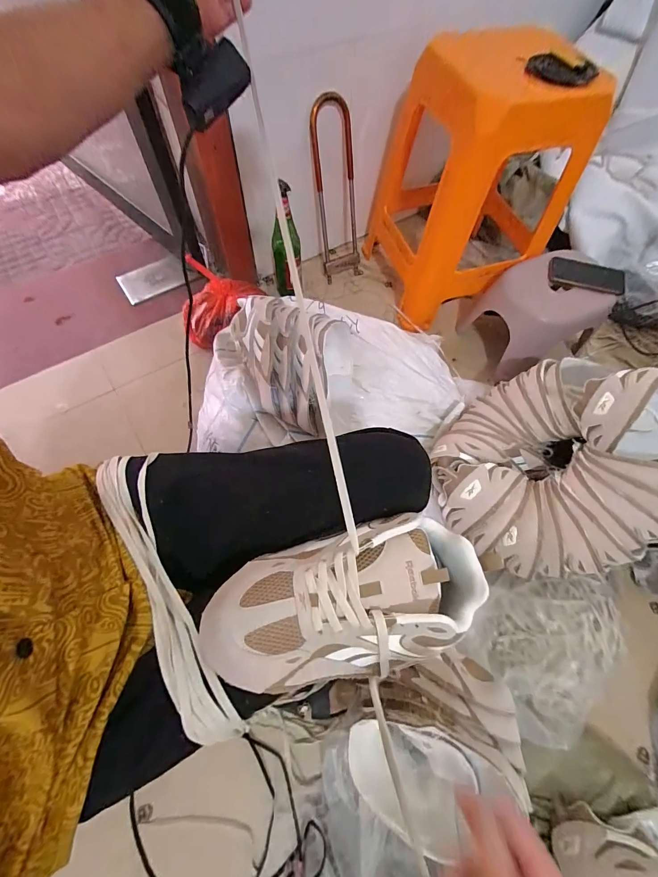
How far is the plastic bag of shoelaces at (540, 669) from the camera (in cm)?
61.4
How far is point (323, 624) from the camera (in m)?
0.28
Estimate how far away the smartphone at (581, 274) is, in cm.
79.0
